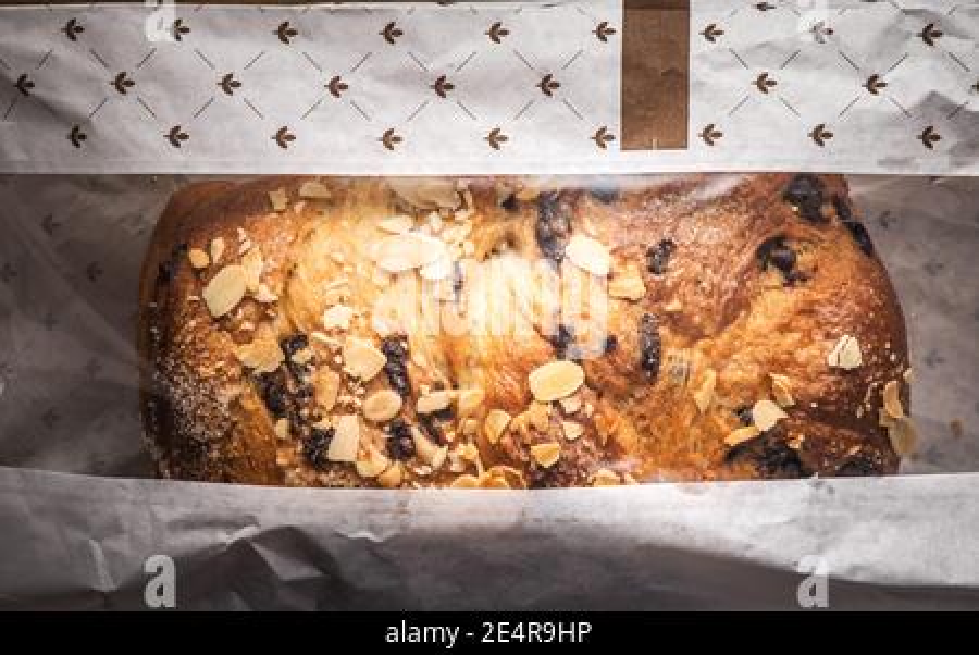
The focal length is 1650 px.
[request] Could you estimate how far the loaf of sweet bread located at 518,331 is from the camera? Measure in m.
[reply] 0.490 metres.
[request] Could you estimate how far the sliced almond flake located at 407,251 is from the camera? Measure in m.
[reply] 0.492 metres.
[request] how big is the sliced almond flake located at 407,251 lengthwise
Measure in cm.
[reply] 2.2 centimetres.
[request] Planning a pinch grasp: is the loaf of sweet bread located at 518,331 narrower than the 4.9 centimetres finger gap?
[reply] No.
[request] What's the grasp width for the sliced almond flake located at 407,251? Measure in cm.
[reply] 1.1 centimetres.
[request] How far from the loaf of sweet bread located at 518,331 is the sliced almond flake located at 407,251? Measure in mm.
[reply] 41 millimetres.
